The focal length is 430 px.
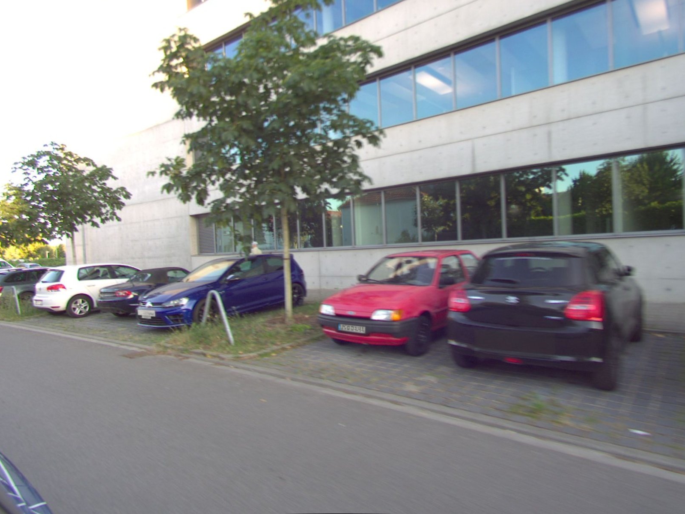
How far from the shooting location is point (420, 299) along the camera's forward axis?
19.2ft

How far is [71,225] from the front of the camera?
1449 cm

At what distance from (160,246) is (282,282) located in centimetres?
1244

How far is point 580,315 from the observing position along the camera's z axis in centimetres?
411

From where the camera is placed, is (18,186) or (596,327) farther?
(18,186)

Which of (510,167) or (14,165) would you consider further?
(14,165)

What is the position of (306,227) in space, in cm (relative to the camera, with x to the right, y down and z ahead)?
(-189, -152, 2276)

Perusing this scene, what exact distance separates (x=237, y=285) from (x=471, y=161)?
6772 mm

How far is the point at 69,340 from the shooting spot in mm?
8874

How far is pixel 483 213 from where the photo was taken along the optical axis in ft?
54.0

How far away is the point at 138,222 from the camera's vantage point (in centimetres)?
2158

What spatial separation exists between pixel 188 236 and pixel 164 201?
243 cm

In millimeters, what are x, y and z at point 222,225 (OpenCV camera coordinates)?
(-2195, -570, 7828)

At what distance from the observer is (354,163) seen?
710 cm

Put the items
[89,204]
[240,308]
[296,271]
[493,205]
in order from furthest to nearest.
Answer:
[493,205] > [89,204] > [296,271] > [240,308]

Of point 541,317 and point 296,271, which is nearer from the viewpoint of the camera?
point 541,317

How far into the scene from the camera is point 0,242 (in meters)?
20.1

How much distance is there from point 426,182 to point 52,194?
38.8 ft

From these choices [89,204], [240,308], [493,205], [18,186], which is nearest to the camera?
[240,308]

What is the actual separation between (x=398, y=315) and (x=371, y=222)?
3744cm

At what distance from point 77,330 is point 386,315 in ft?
26.2

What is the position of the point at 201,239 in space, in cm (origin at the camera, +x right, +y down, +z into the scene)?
(-634, -77, 1927)

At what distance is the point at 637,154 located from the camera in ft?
30.3
